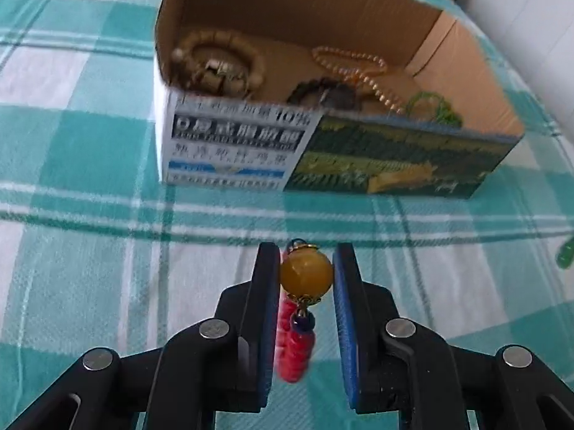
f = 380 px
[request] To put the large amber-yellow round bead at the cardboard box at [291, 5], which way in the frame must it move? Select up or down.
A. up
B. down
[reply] A
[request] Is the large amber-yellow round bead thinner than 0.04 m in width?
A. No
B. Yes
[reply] B
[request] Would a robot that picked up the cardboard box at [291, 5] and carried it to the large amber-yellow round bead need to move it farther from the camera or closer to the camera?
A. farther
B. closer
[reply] B
